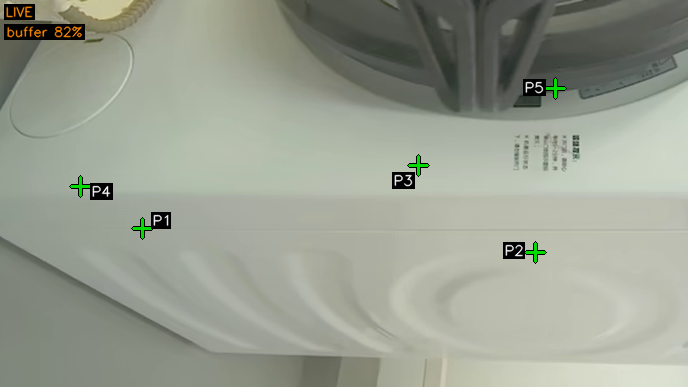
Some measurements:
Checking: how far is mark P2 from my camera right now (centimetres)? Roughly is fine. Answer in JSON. {"estimate_cm": 46}
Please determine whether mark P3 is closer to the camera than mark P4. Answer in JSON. {"estimate": true}
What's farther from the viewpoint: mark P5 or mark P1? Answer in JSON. {"estimate": "mark P1"}
